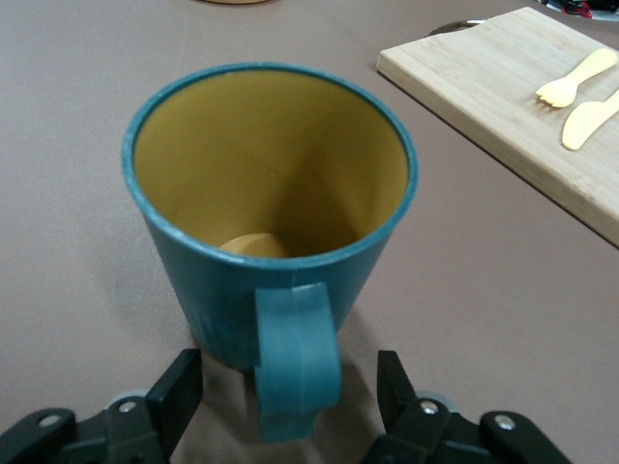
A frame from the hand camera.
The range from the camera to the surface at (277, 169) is 0.16 metres.
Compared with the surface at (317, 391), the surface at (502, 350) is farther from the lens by 0.09 metres.
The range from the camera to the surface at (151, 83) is 0.27 metres.
